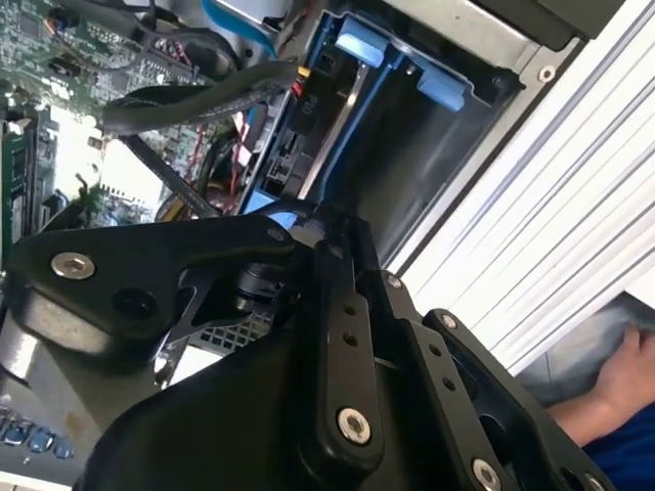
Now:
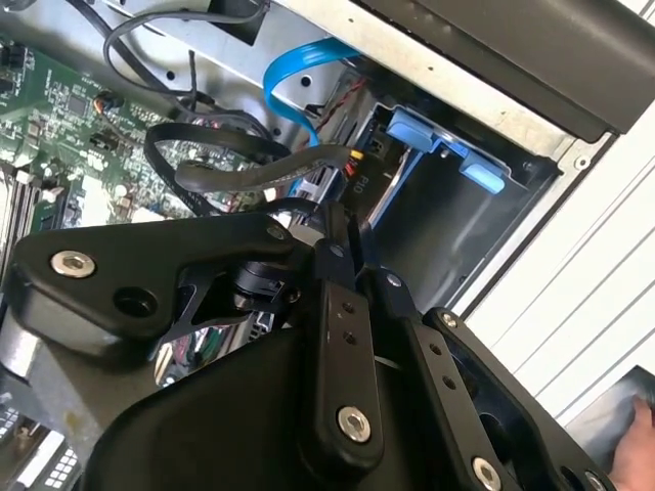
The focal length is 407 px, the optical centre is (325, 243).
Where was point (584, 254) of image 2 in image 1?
[576, 180]
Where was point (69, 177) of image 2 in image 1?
[36, 108]
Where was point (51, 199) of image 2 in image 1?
[19, 131]
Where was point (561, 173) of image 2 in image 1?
[523, 87]
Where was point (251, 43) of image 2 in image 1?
out of view
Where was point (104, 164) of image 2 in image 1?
[70, 92]
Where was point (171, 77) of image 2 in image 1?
out of view
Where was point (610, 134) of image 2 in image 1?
[578, 40]
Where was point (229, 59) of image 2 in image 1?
out of view
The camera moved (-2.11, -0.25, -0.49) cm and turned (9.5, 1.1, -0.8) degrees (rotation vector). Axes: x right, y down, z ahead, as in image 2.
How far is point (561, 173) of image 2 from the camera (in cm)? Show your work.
In image 1: (523, 87)
Lens distortion: small
Corrected for the turn = (523, 87) rotated by (-9.5, -1.1, 0.8) degrees = (506, 164)
Parallax in x = 506 - 561 = -55 px
Pixels from centre = 506 - 325 = 181 px
Depth = (focal length × move right - pixels from centre × move ahead) / parallax = (407 × (-2.11) - 181 × (-0.49)) / (-55) = (-858.77 - (-88.69)) / (-55) = -770.08 / (-55) = 14.0 cm
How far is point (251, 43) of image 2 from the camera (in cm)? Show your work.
In image 1: out of view, so can't triangulate
Depth ≈ 18.7 cm
